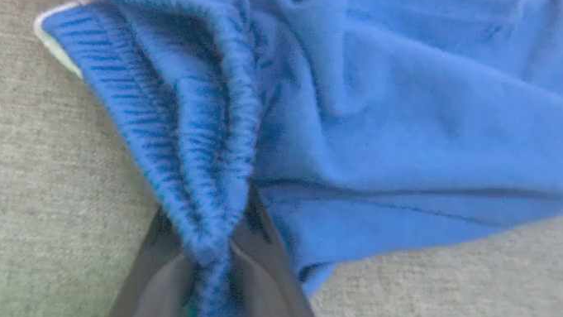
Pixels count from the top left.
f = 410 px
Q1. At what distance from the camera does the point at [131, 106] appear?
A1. Approx. 0.089 m.

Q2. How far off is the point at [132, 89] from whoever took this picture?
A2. Approx. 0.091 m.

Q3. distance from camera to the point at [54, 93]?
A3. Approx. 0.091 m.

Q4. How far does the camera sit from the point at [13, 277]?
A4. Approx. 0.070 m.

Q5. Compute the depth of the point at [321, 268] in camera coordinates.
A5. Approx. 0.096 m.

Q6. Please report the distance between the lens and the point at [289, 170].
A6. Approx. 0.096 m.

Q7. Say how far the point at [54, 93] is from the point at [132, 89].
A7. Approx. 0.021 m.

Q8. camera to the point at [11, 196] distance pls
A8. Approx. 0.076 m.

